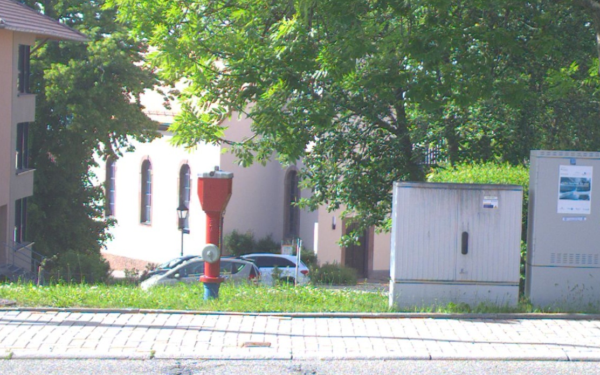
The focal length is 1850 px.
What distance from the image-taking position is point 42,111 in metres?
71.5

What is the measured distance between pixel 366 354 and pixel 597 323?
284cm

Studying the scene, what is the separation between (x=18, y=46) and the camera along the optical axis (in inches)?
2622

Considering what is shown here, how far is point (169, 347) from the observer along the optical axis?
13.8 metres

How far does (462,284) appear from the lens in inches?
634

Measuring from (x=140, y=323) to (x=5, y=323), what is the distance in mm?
1092

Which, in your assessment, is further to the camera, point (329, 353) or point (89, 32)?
point (89, 32)

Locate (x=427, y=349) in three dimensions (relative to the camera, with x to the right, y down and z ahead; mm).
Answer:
(955, 1202, 13772)

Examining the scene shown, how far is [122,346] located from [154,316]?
154 centimetres

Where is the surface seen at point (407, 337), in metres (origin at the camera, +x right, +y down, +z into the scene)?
(0.84, 1.17, 14.42)

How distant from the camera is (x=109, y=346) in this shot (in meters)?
13.9

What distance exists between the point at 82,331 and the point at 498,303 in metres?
3.75

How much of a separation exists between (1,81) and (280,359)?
51.8m

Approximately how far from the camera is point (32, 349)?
1375 cm

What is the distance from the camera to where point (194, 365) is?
1321 centimetres

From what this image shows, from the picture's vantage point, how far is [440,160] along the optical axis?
2818 cm

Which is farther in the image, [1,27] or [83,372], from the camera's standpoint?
[1,27]

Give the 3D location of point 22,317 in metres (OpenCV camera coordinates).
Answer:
(-2.29, 1.06, 15.29)

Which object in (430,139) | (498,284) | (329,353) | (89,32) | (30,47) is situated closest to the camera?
(329,353)

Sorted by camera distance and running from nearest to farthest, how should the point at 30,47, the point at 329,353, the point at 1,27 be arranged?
the point at 329,353 → the point at 1,27 → the point at 30,47

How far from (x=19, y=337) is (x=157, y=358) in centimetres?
150

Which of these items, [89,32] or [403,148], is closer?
[403,148]

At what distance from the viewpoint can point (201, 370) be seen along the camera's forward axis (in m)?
12.9
